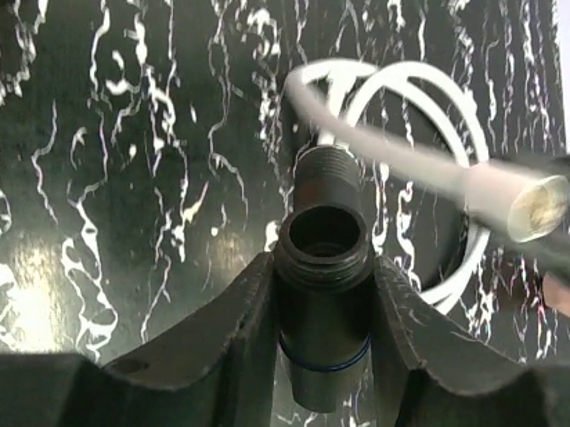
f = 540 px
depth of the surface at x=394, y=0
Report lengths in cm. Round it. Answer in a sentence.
The range from the camera to the surface at x=394, y=0 is 59 centimeters.
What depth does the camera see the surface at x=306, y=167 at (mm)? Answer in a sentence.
The z-distance from the camera to the surface at x=306, y=167 is 162 millimeters.
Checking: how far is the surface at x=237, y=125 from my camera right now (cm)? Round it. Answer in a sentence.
The estimated depth of the surface at x=237, y=125 from the camera is 46 centimeters.
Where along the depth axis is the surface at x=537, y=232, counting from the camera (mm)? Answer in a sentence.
In this image, the depth of the surface at x=537, y=232 is roughly 187 millimeters.
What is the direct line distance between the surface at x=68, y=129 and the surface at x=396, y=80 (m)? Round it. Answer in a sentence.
The actual distance between the surface at x=68, y=129 and the surface at x=396, y=80 is close to 0.35 meters.
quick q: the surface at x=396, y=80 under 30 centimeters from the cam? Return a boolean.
false
